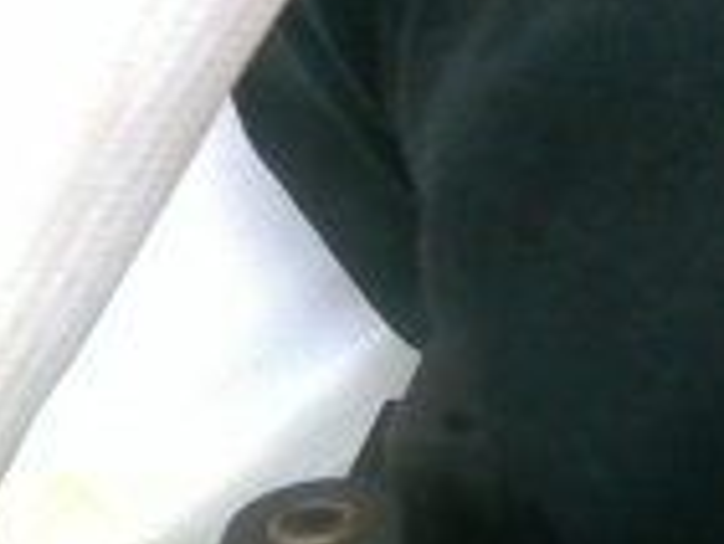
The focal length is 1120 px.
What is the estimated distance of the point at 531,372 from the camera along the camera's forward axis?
2.88 inches

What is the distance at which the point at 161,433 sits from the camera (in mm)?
143

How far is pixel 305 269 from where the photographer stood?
14.2 centimetres

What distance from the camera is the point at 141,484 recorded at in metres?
0.142

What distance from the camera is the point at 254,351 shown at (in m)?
0.143

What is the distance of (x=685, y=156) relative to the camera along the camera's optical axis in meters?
0.064

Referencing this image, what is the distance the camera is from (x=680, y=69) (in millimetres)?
63

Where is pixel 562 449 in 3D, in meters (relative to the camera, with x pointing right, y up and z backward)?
(0.013, -0.011, -0.071)

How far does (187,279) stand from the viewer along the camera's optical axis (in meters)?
0.144

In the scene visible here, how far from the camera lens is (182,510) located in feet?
0.464

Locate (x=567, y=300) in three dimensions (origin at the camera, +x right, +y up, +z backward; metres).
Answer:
(0.013, -0.002, -0.071)
